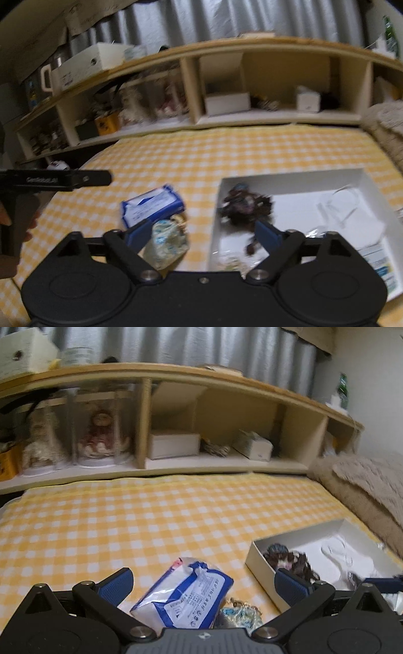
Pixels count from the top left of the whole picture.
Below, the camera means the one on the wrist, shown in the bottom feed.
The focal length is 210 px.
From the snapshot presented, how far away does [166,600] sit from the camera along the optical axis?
8.24 inches

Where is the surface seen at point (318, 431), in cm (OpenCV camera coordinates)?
(48.0, -26.5, 77.7)

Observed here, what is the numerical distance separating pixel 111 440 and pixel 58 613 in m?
0.566

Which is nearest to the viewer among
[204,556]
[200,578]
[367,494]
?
[200,578]

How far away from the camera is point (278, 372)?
89.1 cm

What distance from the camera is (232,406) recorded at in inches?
32.69

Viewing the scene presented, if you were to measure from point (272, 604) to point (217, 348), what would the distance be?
91.7 centimetres

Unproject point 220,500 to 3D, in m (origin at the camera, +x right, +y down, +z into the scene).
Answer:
(0.046, 0.024, 0.517)

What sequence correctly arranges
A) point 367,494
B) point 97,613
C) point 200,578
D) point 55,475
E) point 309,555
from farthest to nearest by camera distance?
point 367,494
point 55,475
point 309,555
point 200,578
point 97,613

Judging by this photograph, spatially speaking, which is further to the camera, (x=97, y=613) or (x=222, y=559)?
(x=222, y=559)

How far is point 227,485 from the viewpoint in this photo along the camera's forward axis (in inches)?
23.30

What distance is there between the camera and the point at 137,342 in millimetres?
644

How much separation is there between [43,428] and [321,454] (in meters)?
1.121

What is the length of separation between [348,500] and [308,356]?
0.831 meters

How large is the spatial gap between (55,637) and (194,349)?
93.5 centimetres

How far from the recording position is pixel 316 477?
0.757m

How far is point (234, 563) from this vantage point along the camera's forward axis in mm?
345

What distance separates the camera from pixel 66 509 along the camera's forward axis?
0.384 metres

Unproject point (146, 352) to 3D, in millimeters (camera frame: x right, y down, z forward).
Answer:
(-206, -535, 676)

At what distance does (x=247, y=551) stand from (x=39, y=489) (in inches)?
20.46

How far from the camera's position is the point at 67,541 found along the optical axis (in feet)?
1.014

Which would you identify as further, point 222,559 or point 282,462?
point 282,462
